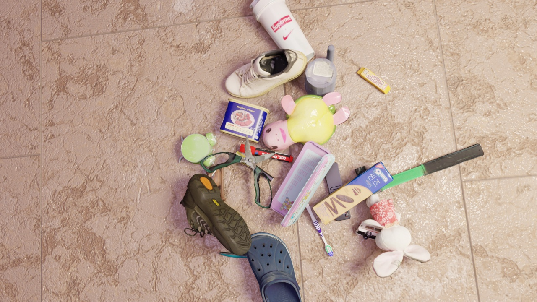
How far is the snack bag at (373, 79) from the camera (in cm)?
104.1
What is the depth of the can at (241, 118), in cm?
104.3
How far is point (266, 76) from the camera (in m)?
0.96
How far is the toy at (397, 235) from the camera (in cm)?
92.5
